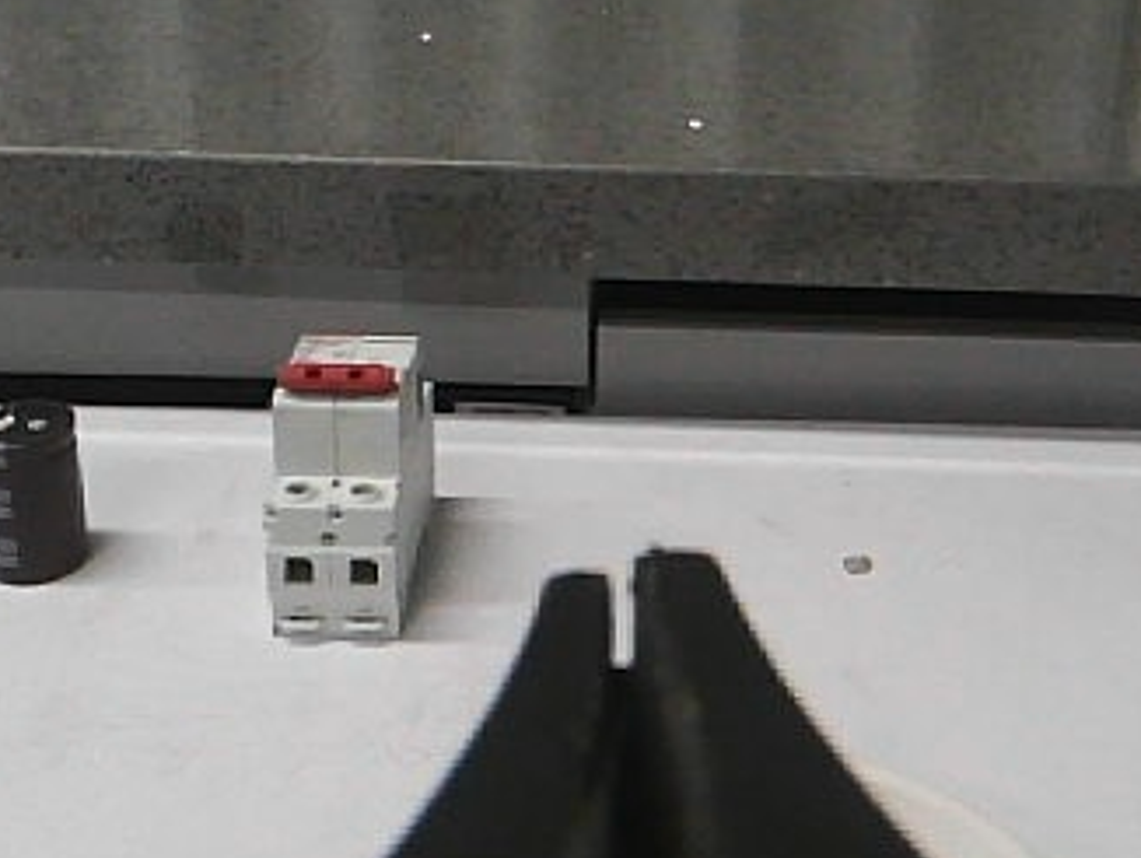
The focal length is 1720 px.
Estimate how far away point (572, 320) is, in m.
0.590
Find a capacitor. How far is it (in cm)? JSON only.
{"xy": [22, 457], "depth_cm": 48.3}
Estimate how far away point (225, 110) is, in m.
0.604
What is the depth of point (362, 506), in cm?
46.0
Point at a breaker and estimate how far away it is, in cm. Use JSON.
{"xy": [351, 421], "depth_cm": 46.7}
